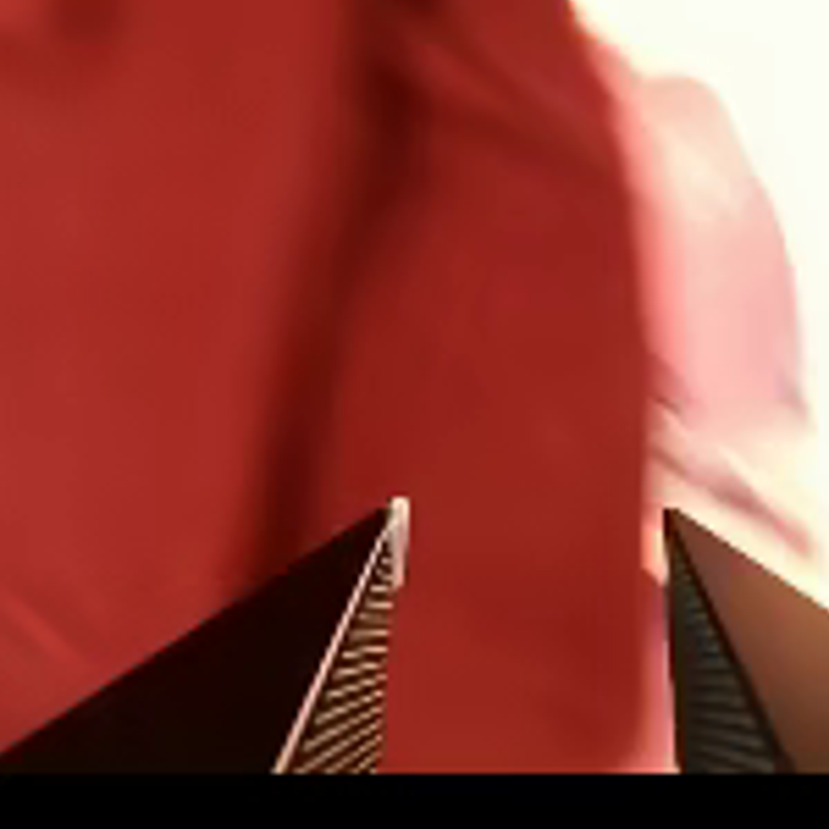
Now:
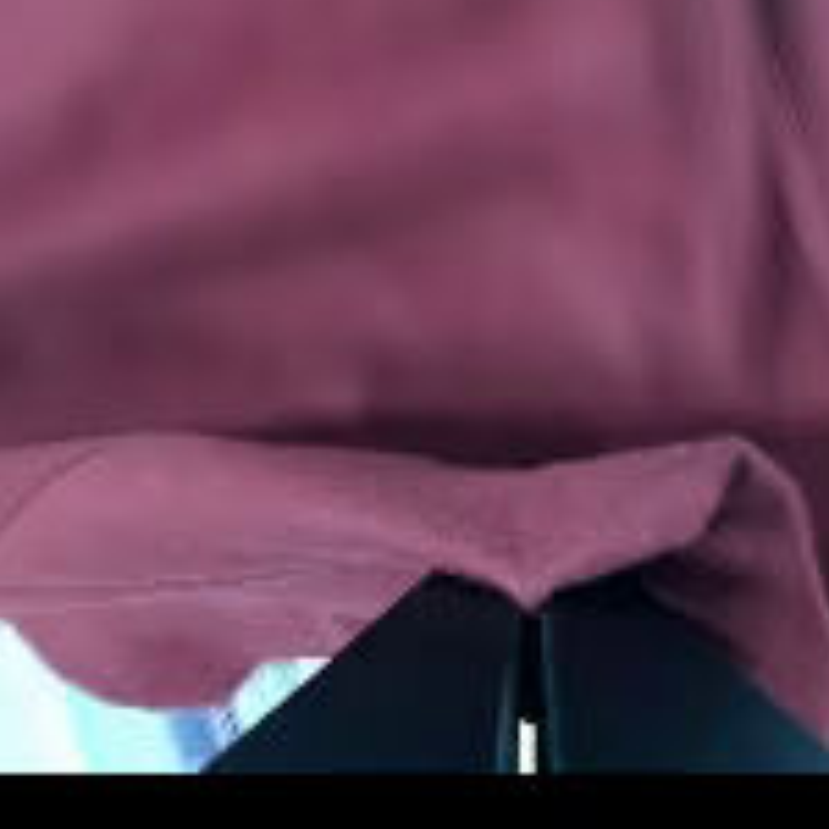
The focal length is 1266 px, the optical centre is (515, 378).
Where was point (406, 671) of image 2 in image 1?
on the gripper
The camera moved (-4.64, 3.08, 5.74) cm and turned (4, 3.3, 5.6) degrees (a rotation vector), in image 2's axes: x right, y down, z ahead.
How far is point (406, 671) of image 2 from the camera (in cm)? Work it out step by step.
Same point in image 1: it moves with the camera, so can't triangulate
Estimated depth: about 14.2 cm
